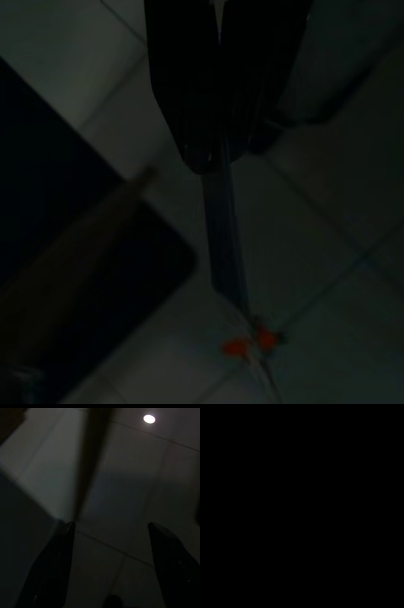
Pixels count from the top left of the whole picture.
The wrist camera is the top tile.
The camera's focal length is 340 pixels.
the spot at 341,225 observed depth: 684 millimetres
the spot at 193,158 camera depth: 90 millimetres
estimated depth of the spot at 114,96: 685 millimetres
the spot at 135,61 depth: 700 millimetres
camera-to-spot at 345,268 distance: 683 millimetres
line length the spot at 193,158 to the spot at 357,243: 676 millimetres
